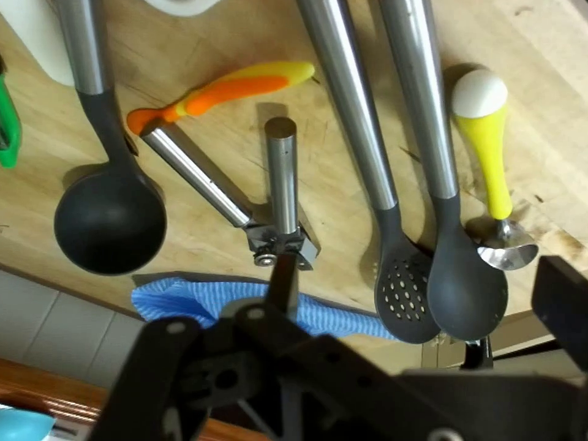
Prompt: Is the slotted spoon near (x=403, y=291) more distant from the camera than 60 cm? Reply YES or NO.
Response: NO

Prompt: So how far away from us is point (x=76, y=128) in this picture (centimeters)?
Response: 34 cm

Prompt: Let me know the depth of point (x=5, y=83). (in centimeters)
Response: 32 cm

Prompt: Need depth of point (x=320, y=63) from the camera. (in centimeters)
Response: 22 cm

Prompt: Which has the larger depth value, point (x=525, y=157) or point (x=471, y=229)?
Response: Point (x=471, y=229)

